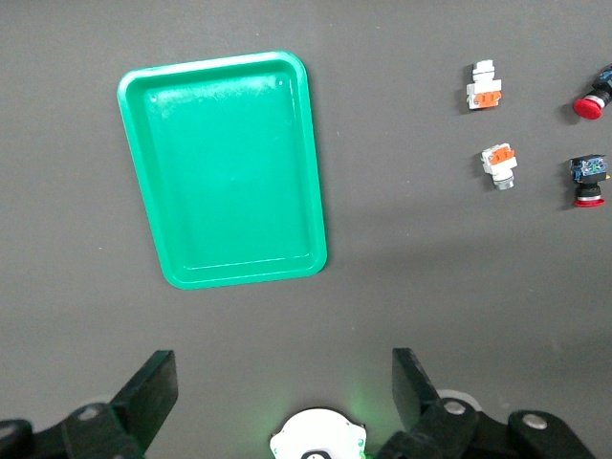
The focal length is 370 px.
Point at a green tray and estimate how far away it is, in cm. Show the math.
Location: (220, 128)
Edges: (208, 61), (238, 283)
Size in the image = sqrt((238 - 208)^2 + (283 - 61)^2) = 224 px
Actual size ≈ 32.9 cm
Depth = focal length * actual size / size in the image = 370 * 32.9 / 224 = 54.3 cm
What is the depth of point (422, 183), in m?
0.576
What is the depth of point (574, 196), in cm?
58.4
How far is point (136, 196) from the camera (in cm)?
58.0
